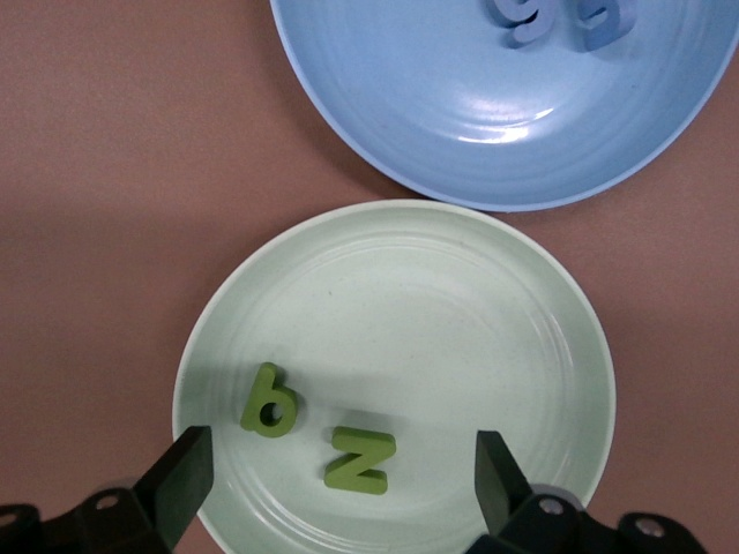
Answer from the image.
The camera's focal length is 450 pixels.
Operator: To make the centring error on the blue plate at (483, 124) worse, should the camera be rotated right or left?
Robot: left
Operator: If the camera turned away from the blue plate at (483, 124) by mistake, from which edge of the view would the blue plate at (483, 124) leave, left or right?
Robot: right
